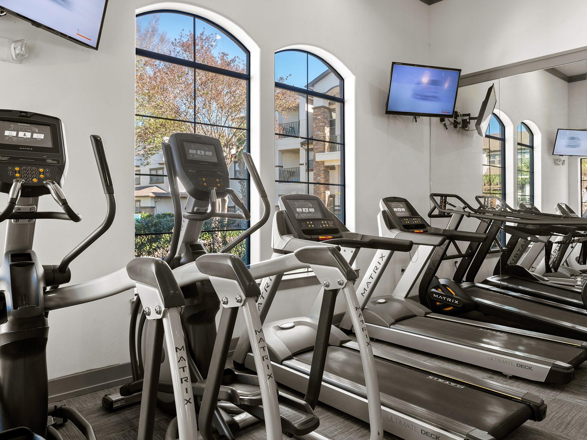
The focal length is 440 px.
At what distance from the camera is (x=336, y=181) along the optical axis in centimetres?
498

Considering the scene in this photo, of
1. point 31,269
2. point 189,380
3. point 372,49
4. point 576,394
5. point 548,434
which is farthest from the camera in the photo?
point 372,49

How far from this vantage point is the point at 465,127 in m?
5.59

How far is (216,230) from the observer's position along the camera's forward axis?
13.1 feet

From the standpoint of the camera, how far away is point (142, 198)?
358 cm

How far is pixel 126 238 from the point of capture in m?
3.18

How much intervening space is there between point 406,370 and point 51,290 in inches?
86.1

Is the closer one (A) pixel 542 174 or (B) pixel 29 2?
(B) pixel 29 2

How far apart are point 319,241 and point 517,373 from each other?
1688 mm

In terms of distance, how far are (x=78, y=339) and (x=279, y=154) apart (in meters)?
2.54

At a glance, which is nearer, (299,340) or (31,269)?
(31,269)

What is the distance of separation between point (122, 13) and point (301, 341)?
8.83 feet

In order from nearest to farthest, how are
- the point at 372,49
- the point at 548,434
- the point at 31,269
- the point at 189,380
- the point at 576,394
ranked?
1. the point at 189,380
2. the point at 31,269
3. the point at 548,434
4. the point at 576,394
5. the point at 372,49

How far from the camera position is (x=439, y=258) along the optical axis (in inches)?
183

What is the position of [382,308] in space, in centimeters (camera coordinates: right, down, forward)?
(84, 84, 416)

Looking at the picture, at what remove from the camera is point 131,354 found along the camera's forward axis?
8.60ft

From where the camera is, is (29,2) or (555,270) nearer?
(29,2)

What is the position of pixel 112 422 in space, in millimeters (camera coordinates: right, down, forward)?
(-1048, 1175, 2563)

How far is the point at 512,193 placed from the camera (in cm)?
510

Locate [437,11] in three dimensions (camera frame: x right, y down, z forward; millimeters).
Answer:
(1922, -2772, 5822)

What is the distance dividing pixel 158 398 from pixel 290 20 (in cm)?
352

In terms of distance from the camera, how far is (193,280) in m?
1.83

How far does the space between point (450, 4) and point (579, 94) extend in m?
2.14
